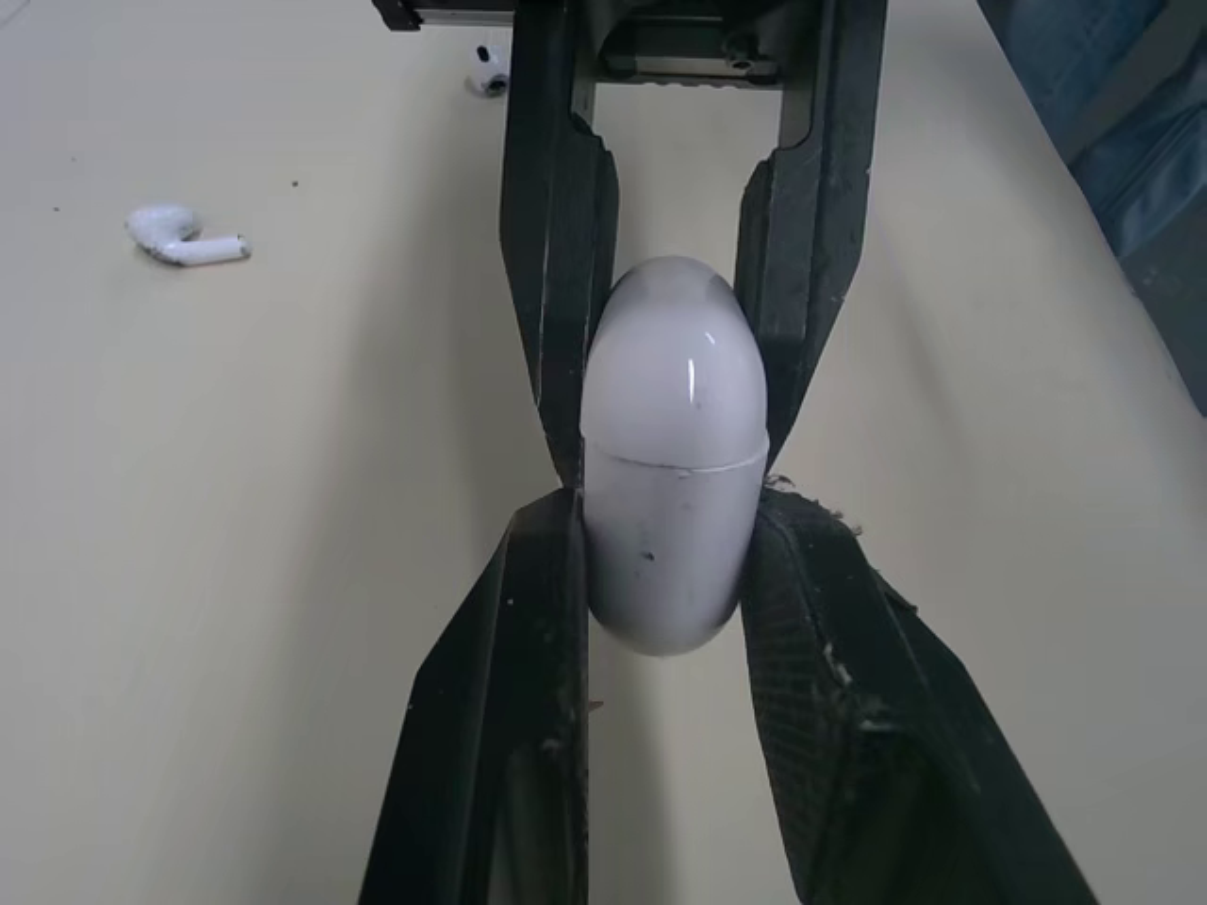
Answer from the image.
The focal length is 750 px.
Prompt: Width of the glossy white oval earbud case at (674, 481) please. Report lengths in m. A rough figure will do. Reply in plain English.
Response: To fit around the glossy white oval earbud case at (674, 481), the fingers should spread 0.02 m.

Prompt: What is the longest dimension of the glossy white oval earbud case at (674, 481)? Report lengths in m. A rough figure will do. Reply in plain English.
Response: From one end to the other, the glossy white oval earbud case at (674, 481) is roughly 0.05 m.

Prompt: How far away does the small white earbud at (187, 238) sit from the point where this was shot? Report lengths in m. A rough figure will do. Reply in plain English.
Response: The small white earbud at (187, 238) lies at roughly 0.21 m from the camera.

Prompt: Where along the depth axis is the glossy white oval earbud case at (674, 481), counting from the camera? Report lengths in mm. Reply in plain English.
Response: The distance between the lens and the glossy white oval earbud case at (674, 481) is 75 mm.

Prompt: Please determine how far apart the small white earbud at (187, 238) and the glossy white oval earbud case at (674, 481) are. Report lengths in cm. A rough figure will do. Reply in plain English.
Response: The 3D distance between the small white earbud at (187, 238) and the glossy white oval earbud case at (674, 481) comes to 19 cm.

